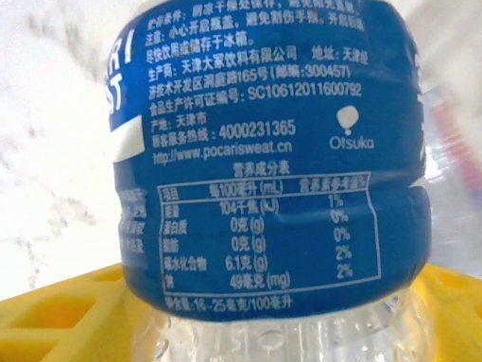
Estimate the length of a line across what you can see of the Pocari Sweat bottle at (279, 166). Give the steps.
Physical size ~ 6.2 cm
Endpoints: (114, 169), (423, 165)
Size in the image = sqrt((423 - 114)**2 + (169 - 165)**2) = 309 px
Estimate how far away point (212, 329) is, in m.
0.064
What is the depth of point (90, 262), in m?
0.197
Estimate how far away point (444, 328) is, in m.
0.069
